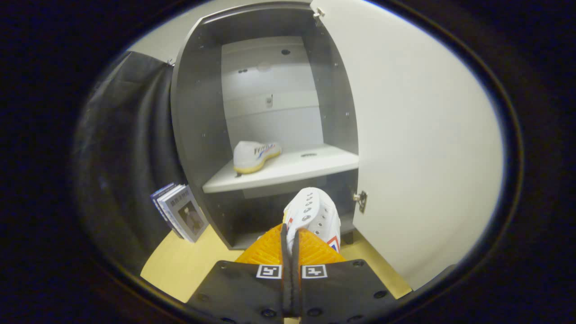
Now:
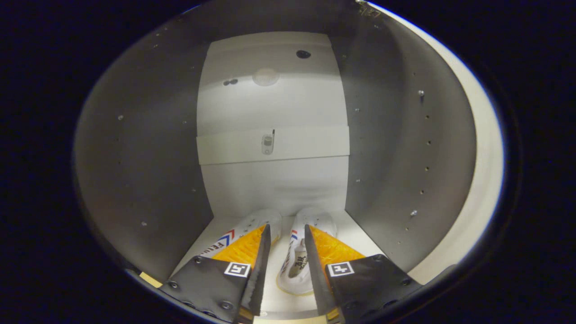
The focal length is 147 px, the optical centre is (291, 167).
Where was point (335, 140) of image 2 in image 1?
[309, 98]
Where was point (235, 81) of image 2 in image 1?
[245, 70]
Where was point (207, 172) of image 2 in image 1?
[231, 123]
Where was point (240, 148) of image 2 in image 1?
[253, 106]
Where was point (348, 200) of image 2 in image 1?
[322, 130]
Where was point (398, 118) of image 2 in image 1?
[332, 78]
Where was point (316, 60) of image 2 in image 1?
[293, 55]
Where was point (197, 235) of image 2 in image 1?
[226, 159]
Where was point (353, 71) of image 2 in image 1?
[314, 59]
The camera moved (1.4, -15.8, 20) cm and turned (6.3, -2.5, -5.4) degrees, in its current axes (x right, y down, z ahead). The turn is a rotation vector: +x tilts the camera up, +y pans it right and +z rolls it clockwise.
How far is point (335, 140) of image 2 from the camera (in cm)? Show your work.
Match in image 1: (309, 98)
Lens distortion: too large to triangulate
Depth by eye ≈ 30.2 cm
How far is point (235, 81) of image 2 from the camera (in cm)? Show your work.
Match in image 1: (245, 70)
Lens distortion: too large to triangulate
Depth by eye ≈ 26.2 cm
